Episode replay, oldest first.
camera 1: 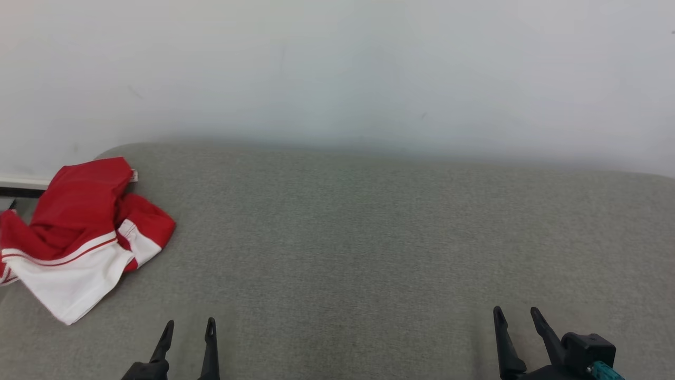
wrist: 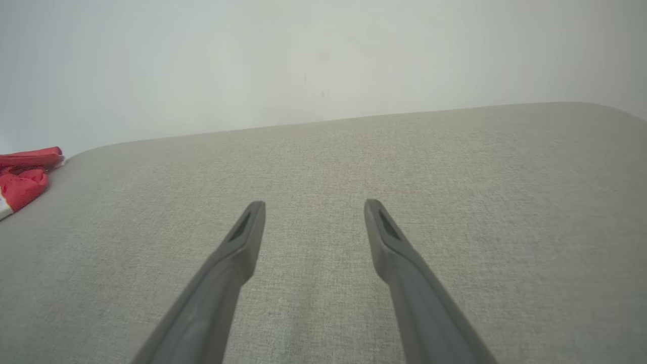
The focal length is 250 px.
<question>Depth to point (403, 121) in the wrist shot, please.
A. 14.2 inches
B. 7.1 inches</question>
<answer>A.</answer>
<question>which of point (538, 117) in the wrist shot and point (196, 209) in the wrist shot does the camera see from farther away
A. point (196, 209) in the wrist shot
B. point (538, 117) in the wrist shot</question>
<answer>B.</answer>
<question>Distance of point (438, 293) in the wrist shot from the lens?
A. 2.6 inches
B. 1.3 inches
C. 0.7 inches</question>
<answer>A.</answer>
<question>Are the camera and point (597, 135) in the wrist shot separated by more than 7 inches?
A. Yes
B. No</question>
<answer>A.</answer>
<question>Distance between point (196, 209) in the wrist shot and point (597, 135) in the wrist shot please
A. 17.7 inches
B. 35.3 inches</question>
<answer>A.</answer>
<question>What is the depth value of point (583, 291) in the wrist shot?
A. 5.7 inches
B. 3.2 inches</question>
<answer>A.</answer>
